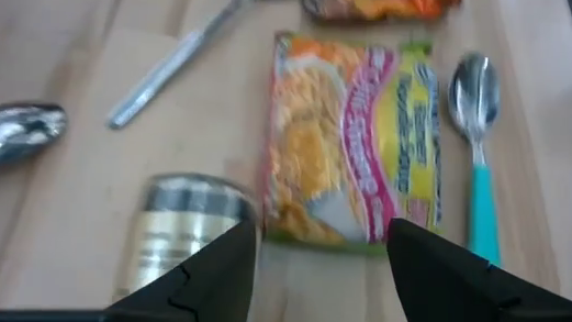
Query: To center the small jar @ (183, 234) on the gripper's axis, what sideways and vertical motion is required?
Result: left 0.051 meters / down 0.013 meters
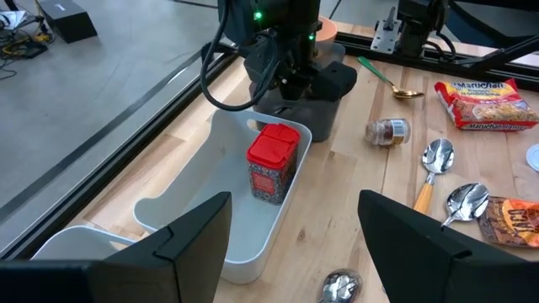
Query: To center the white bin @ (253, 202) on the gripper's axis, what sideways and vertical motion is required?
Result: left 0.035 meters / down 0.129 meters
